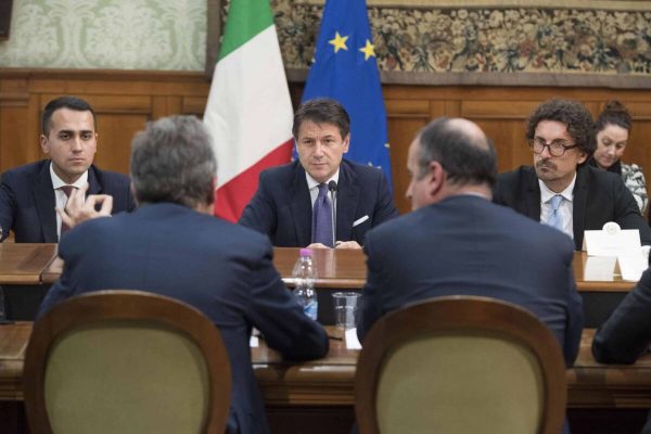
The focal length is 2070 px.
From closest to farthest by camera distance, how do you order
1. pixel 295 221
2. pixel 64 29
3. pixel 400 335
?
pixel 400 335, pixel 295 221, pixel 64 29

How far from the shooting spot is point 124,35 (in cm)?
1100

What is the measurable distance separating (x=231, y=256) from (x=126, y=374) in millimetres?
345

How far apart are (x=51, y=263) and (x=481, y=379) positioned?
256 cm

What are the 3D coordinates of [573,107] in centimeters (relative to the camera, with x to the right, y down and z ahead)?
(93, -41, 777)

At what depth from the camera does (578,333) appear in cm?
447

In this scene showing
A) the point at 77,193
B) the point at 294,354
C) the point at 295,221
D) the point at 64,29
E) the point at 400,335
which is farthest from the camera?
the point at 64,29

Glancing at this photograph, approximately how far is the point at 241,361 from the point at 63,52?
6960 mm

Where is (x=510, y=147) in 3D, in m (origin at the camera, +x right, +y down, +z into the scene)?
(1.03, -0.39, 11.52)

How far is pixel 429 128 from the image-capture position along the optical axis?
4.30m

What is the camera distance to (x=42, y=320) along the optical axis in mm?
3883

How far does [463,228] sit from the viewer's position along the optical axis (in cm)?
412

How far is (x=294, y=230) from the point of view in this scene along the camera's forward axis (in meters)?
7.96

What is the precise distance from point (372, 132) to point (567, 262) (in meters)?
6.49

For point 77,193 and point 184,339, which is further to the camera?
point 77,193

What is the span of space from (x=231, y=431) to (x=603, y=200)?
3923 millimetres

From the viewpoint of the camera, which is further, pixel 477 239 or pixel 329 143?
pixel 329 143

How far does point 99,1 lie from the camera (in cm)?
1096

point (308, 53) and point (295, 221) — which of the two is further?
point (308, 53)

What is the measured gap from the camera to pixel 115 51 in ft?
36.3

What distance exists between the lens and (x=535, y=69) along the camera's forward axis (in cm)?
1124

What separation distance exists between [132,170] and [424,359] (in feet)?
2.65

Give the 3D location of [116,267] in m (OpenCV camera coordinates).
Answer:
(-0.41, 0.10, 4.07)
